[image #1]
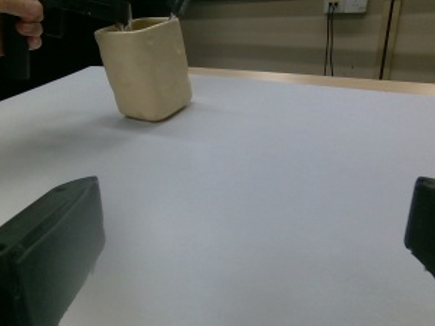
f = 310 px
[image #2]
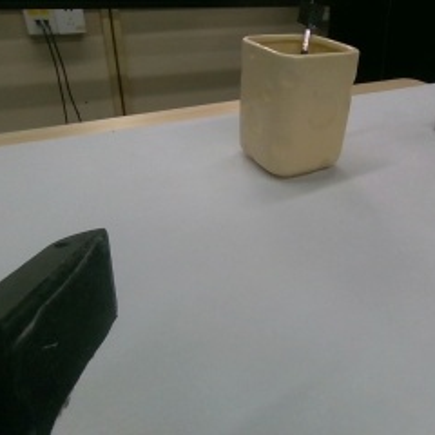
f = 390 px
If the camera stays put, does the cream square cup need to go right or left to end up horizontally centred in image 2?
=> left
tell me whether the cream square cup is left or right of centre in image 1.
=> left
